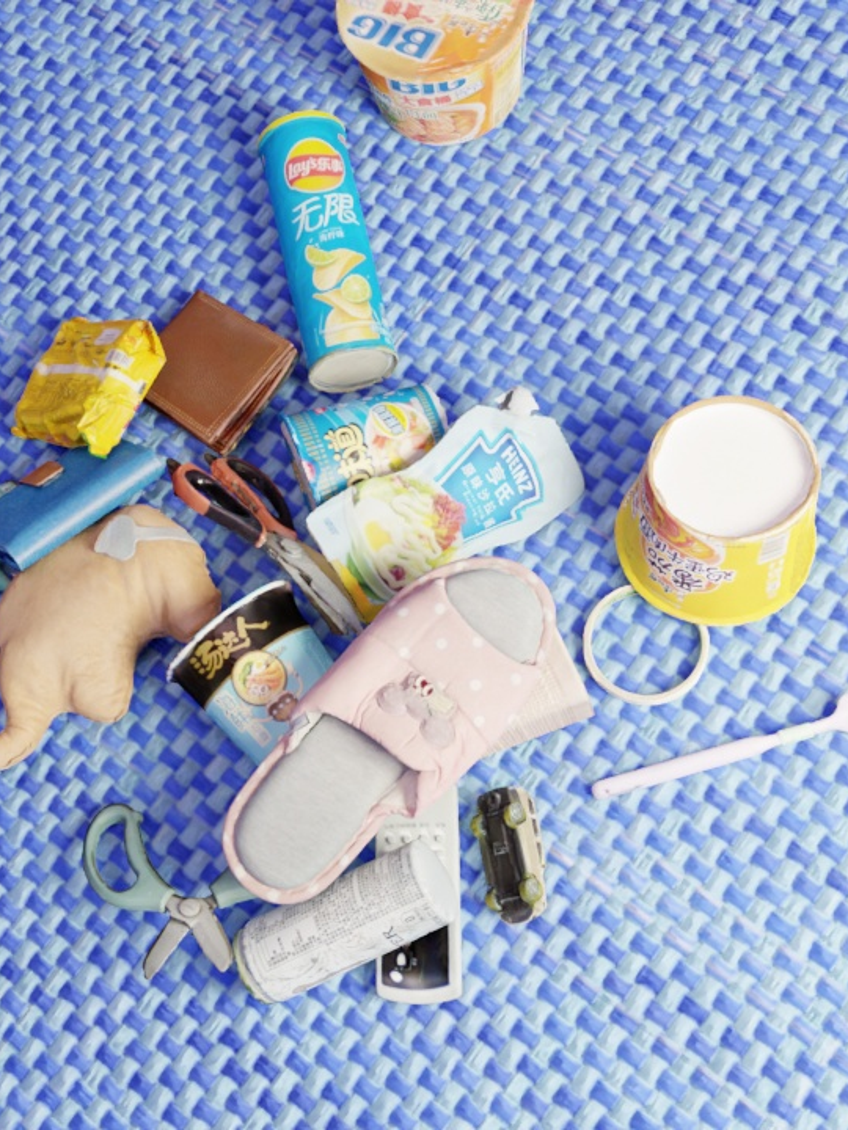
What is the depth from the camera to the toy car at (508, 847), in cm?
96.9
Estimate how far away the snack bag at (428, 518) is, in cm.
101.9
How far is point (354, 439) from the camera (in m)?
0.999
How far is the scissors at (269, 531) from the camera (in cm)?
101.5
